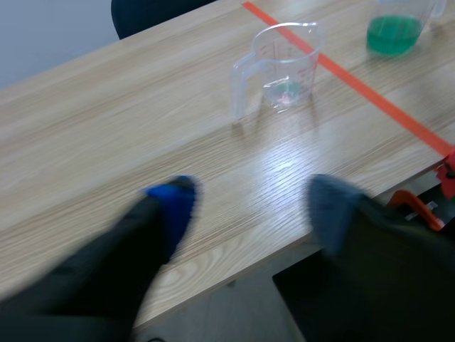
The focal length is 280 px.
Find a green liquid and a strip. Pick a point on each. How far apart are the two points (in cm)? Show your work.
Green liquid: pixel (392, 35), depth: about 41.9 cm
Strip: pixel (436, 142), depth: about 33.5 cm
Offset in the image plane: about 17.3 cm
Depth offset = 41.9 - 33.5 = 8.4 cm
Total distance = sqrt(offset in the image plane^2 + depth offset^2) = sqrt(17.3^2 + 8.4^2) = 19.2 cm
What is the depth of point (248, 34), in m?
0.549
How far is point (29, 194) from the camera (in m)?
0.399
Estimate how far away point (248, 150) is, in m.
0.378
